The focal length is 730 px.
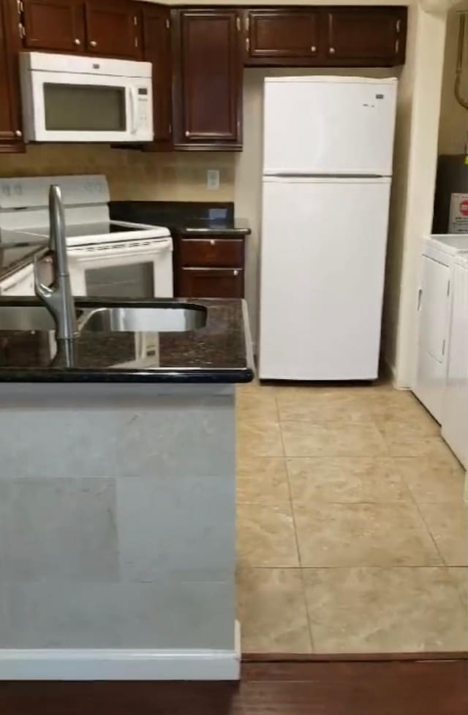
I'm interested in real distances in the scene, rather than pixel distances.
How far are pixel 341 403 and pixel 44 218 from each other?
200 centimetres

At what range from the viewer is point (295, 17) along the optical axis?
3.98 metres

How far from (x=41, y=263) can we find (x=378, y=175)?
2.51 meters

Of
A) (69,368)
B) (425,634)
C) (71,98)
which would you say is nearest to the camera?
(69,368)

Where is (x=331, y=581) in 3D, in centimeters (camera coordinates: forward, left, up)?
(235, -32, -72)

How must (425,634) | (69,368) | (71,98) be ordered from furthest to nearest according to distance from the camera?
(71,98), (425,634), (69,368)

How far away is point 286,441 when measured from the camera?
3441 millimetres

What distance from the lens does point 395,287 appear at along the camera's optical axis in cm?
421

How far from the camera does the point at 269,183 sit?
390 centimetres

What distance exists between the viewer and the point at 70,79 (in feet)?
11.6

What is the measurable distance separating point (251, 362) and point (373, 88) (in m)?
2.63

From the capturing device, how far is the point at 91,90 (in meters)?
3.71

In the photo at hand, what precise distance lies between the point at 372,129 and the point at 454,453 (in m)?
1.74

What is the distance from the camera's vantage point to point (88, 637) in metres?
1.84

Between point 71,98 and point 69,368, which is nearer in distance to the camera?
point 69,368

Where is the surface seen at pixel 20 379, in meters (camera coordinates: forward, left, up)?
(1.58, 0.46, -0.05)

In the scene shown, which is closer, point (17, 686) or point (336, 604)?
point (17, 686)

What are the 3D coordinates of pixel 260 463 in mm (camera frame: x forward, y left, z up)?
(3207, -118, -468)

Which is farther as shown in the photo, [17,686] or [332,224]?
[332,224]

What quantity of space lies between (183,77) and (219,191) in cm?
74

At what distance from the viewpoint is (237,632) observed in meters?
1.94

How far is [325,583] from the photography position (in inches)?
92.4

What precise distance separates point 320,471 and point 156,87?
7.53 ft
